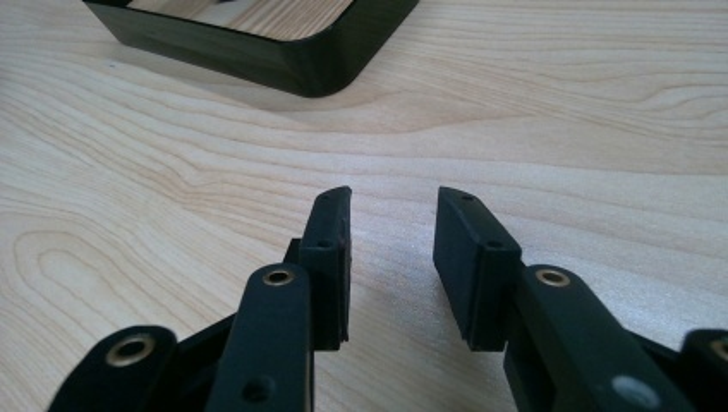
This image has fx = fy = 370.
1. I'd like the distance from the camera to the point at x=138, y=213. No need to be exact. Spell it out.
Sixteen centimetres
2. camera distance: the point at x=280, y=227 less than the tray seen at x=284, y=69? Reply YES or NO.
YES
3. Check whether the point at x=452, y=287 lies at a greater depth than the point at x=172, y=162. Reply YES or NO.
NO
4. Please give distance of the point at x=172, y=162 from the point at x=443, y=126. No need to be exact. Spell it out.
Twelve centimetres
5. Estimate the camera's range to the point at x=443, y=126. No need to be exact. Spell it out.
Fifteen centimetres
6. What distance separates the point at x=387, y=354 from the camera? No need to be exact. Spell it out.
Eleven centimetres
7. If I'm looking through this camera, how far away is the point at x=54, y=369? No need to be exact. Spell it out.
Thirteen centimetres
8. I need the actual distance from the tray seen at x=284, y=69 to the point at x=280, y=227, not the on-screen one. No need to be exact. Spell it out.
Seven centimetres
